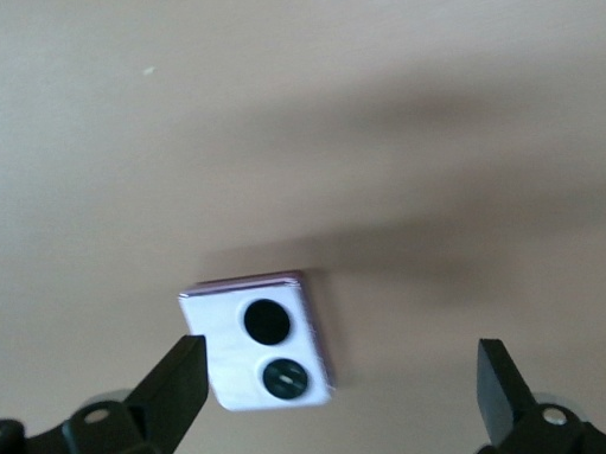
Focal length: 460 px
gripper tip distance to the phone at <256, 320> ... 12.3 centimetres
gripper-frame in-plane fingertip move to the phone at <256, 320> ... left by 5.8 centimetres and down by 3.3 centimetres
